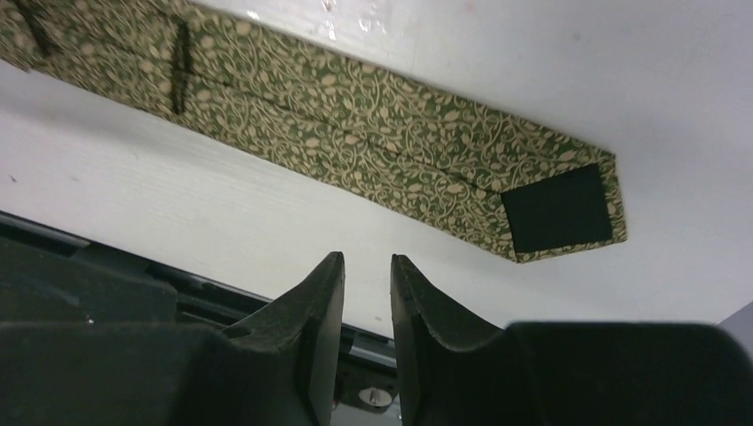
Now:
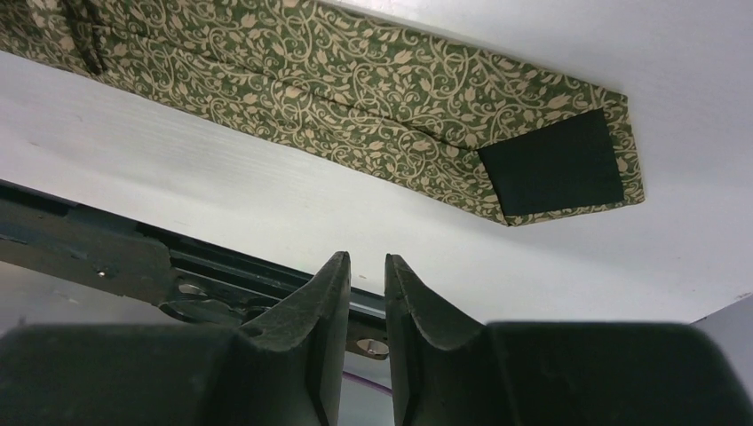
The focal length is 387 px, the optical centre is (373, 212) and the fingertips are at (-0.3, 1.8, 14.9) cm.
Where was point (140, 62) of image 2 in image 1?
[218, 107]
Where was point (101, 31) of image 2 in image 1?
[192, 80]
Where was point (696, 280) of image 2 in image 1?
[670, 313]
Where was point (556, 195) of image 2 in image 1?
[559, 233]
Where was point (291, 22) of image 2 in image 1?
[365, 84]
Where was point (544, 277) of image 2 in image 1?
[543, 313]
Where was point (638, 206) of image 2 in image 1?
[623, 244]
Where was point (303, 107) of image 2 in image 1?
[358, 152]
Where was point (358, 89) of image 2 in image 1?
[408, 139]
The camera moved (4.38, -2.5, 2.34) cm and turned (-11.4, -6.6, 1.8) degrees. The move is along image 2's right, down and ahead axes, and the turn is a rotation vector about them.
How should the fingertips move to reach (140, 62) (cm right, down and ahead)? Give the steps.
In image 1: (218, 107)
Lens distortion: small
Corrected for the turn = (218, 107) rotated by (11.4, 6.6, -1.8) degrees = (254, 29)
Parallax in x = 254 − 140 = 114 px
Pixels from centre = 254 − 373 = -119 px
Depth = (focal length × move right − pixels from centre × move ahead) ÷ parallax = (387 × 4.38 − (-119) × 2.34) ÷ 114 = (1695.06 − (-278.46)) ÷ 114 = 1973.52 ÷ 114 = 17.3 cm
Right of the camera ≈ -10.6 cm
Down from the camera ≈ -6.8 cm
From the fingertips = (right, down, depth) − fingertips = (-10.6, -6.8, 17.3) − (-0.3, 1.8, 14.9) = (-10.3, -8.6, 2.4) cm
Between the fingers? no
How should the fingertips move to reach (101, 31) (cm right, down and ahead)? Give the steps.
In image 1: (192, 80)
Lens distortion: small
Corrected for the turn = (192, 80) rotated by (11.4, 6.6, -1.8) degrees = (225, 1)
Parallax in x = 225 − 101 = 124 px
Pixels from centre = 225 − 373 = -148 px
Depth = (focal length × move right − pixels from centre × move ahead) ÷ parallax = (387 × 4.38 − (-148) × 2.34) ÷ 124 = (1695.06 − (-346.32)) ÷ 124 = 2041.38 ÷ 124 = 16.5 cm
Right of the camera ≈ -11.8 cm
Down from the camera ≈ -7.9 cm
From the fingertips = (right, down, depth) − fingertips = (-11.8, -7.9, 16.5) − (-0.3, 1.8, 14.9) = (-11.5, -9.7, 1.6) cm
Between the fingers? no
